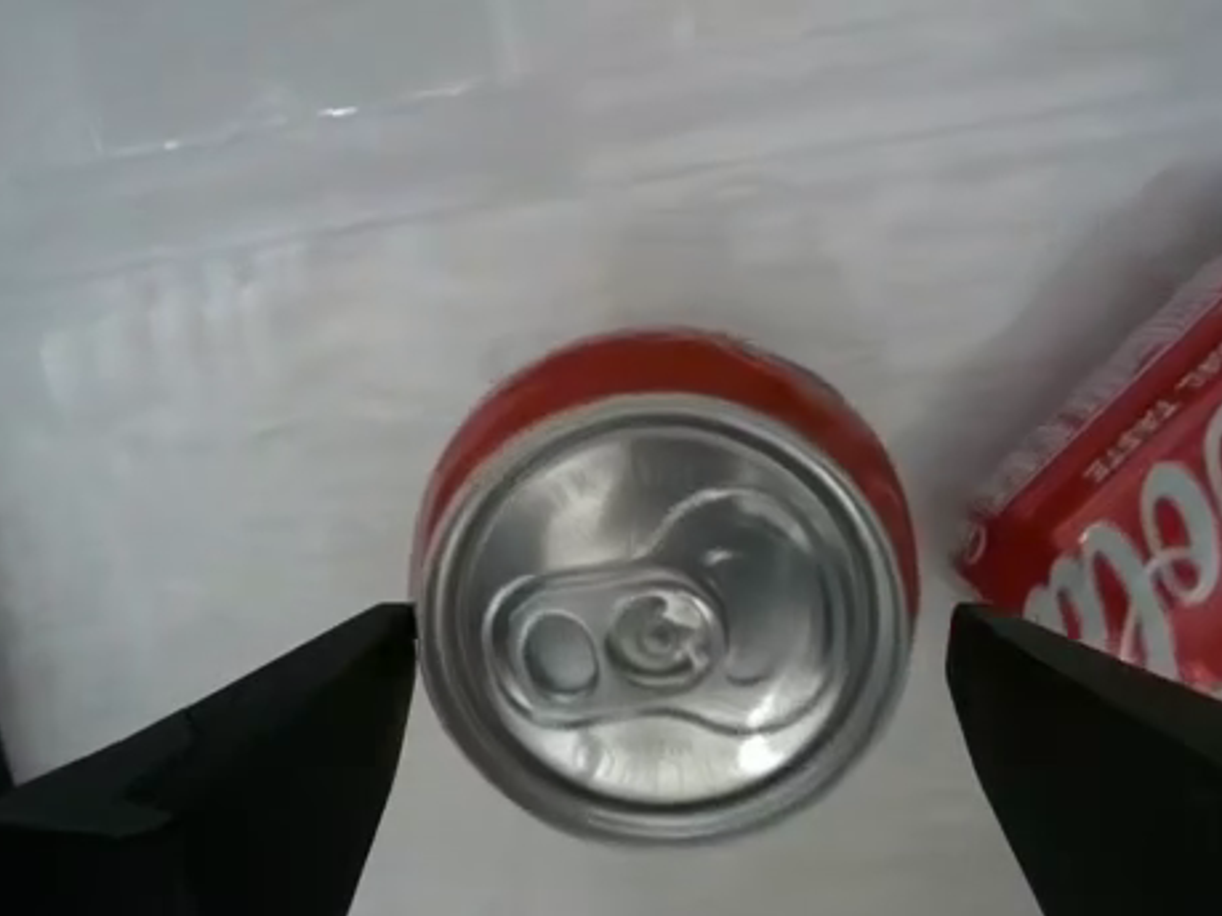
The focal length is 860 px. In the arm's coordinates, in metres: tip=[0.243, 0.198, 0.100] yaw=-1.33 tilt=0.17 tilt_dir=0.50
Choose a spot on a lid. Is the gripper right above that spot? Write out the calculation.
Lid: pixel (664, 619)
Spot straight below the gripper: (675, 637)
Error right in the image ≈ -0.001 m
Error up in the image ≈ 0.004 m
Image right, in the arm's axes = (cos(yaw), sin(yaw)) = (cos(-1.33), sin(-1.33)) = (0.238, -0.971)
Image up, in the arm's axes = (-sin(yaw), cos(yaw)) = (0.971, 0.238)
Move = error right × image right + error up × image up = -0.001 × (0.238, -0.971) + 0.004 × (0.971, 0.238) = (0.004, 0.002) m
Target = tip + move = (0.243, 0.198) + (0.004, 0.002) = (0.247, 0.200) m
Length of the move = √(0.004² + 0.002²) = 0.004 m
Lined up (within 0.02 m)? 0.004 < 0.02, so yes
